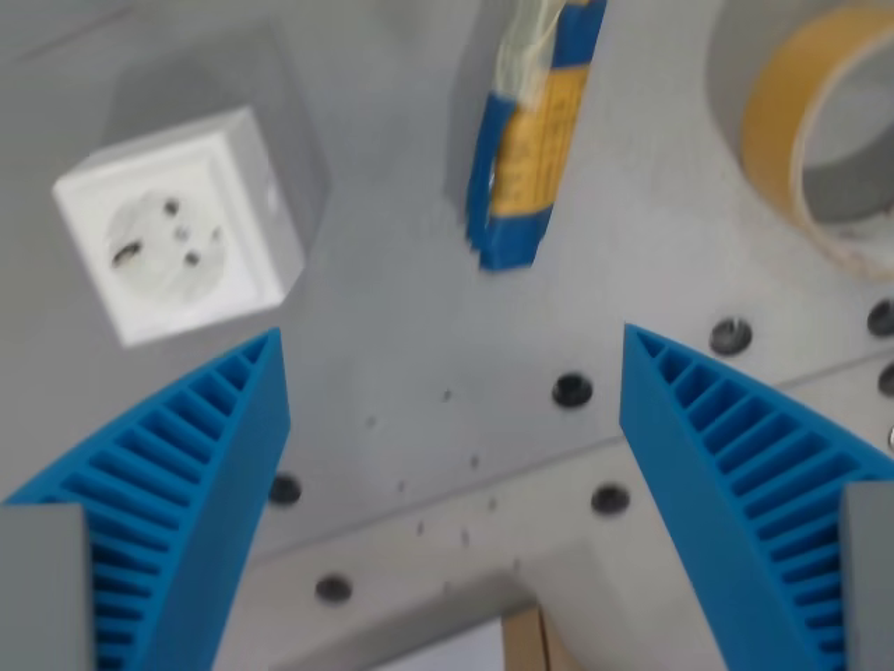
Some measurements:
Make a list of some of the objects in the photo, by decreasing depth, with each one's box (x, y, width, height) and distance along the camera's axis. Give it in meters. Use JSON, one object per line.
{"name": "white power socket", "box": [54, 108, 251, 239], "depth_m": 0.306}
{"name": "blue and yellow package", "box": [467, 0, 139, 271], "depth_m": 0.296}
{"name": "yellow tape roll", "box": [742, 7, 152, 271], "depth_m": 0.295}

